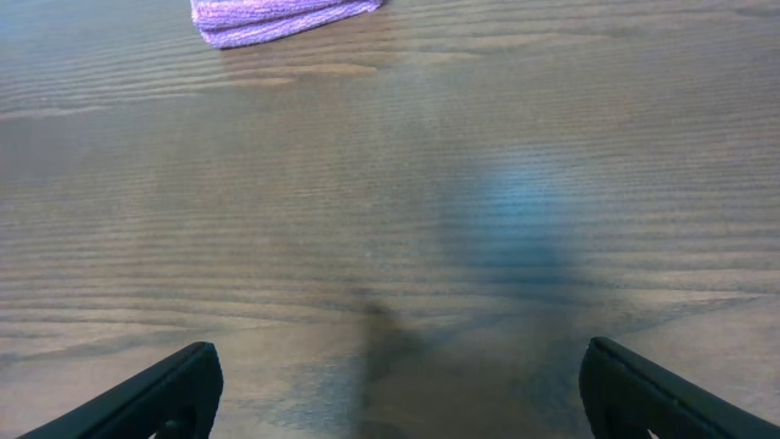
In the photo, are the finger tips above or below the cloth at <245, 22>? The finger tips appear below the cloth at <245, 22> in the photo.
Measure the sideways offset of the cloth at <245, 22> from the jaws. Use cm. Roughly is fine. Close to 11 cm to the left.
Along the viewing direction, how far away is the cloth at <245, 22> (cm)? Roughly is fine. Its depth is about 30 cm.
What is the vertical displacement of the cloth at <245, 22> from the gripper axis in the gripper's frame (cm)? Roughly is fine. Shift 8 cm up to line up.
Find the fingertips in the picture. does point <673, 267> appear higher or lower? Point <673, 267> is higher in the picture.
